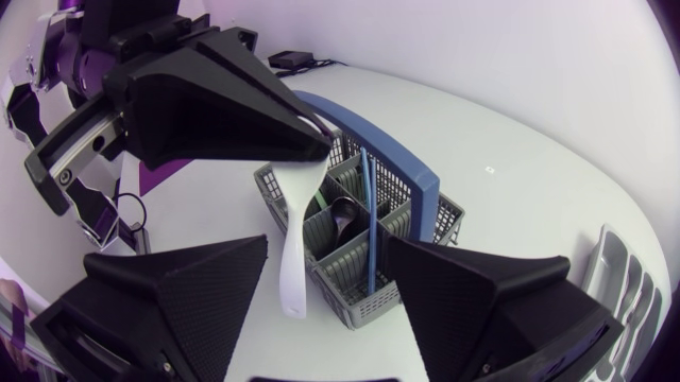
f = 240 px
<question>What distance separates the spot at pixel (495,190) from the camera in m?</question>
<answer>The camera's distance to the spot at pixel (495,190) comes out to 0.363 metres.</answer>
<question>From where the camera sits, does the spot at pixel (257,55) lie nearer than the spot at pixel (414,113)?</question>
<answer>No</answer>
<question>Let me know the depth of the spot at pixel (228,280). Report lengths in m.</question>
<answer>Seen from the camera, the spot at pixel (228,280) lies at a depth of 0.069 metres.</answer>
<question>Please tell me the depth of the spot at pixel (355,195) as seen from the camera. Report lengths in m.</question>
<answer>The spot at pixel (355,195) has a depth from the camera of 0.346 metres.</answer>
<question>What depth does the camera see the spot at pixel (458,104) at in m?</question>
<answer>The spot at pixel (458,104) is at a depth of 0.592 metres.</answer>
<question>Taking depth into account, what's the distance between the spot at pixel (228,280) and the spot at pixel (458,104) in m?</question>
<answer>As the crow flies, the spot at pixel (228,280) to the spot at pixel (458,104) is 0.699 metres.</answer>
